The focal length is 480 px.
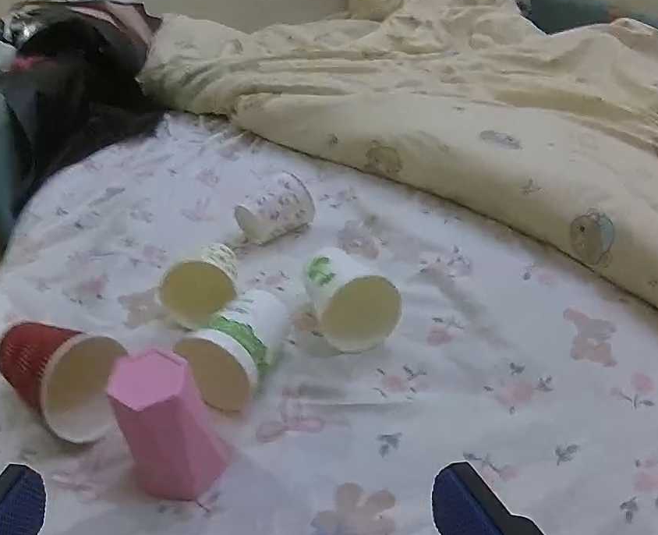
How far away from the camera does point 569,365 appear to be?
0.35 meters

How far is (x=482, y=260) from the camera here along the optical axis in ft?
1.52

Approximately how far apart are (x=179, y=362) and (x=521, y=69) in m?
0.85

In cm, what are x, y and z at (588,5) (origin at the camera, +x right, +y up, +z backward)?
(78.8, 77.6, -110.1)

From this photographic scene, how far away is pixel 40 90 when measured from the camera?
718mm

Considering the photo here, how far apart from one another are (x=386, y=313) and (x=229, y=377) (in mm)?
139

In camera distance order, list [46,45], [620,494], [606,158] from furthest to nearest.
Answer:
[46,45], [606,158], [620,494]

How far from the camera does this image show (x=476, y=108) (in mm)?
645

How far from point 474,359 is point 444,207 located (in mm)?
234

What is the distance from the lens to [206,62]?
3.127 ft

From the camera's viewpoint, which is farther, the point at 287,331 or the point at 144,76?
the point at 144,76

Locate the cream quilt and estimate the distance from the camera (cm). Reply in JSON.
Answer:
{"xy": [570, 126], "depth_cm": 59.6}

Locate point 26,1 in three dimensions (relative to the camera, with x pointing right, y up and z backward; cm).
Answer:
(-89.7, 90.4, -114.7)

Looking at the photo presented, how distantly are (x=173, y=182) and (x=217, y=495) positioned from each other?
496 mm

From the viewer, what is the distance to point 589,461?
27.9 centimetres

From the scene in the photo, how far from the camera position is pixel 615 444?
286 millimetres

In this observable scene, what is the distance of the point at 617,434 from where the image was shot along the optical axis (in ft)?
0.96

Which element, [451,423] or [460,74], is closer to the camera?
[451,423]
